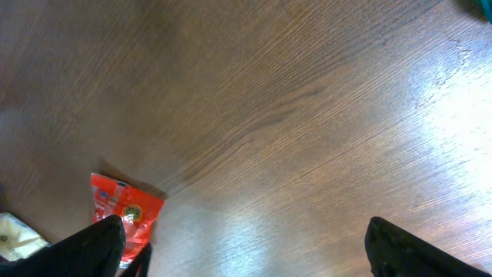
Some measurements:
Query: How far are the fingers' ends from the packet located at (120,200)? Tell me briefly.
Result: Around 13.8 inches to the packet located at (120,200).
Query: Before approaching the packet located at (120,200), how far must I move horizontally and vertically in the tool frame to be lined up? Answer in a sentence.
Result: The gripper should go 7.6 inches to the left and 6.9 inches down.
